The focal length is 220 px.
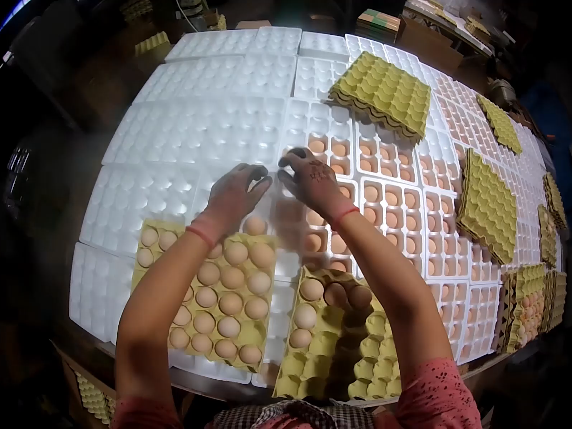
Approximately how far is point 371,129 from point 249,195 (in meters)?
0.416

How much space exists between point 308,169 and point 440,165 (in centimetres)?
49.1

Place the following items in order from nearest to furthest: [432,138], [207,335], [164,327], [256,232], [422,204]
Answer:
[164,327]
[207,335]
[256,232]
[422,204]
[432,138]

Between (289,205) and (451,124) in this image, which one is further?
(451,124)

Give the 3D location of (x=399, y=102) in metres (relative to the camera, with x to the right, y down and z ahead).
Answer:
(0.325, -0.318, 0.506)

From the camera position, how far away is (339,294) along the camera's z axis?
375 millimetres

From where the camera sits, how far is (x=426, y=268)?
1.459 feet

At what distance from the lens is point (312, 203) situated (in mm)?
344

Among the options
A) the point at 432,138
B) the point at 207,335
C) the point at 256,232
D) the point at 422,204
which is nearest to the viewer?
the point at 207,335

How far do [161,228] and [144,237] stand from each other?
0.048 meters

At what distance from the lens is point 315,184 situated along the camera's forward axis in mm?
345

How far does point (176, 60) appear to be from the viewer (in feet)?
2.134

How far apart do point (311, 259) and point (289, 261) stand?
2.96 inches

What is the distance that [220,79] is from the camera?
60.8cm

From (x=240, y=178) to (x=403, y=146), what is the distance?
1.589ft

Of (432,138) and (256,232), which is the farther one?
(432,138)

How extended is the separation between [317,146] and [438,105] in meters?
0.579

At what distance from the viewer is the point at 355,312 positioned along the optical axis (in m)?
0.371

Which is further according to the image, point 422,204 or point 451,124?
point 451,124

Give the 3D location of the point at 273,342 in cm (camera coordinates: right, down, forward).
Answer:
(-2.5, 26.2, 39.7)

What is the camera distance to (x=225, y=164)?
0.512m

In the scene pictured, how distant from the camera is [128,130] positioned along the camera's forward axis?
1.767 feet

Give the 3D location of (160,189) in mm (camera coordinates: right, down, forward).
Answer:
(-309, -61, 476)
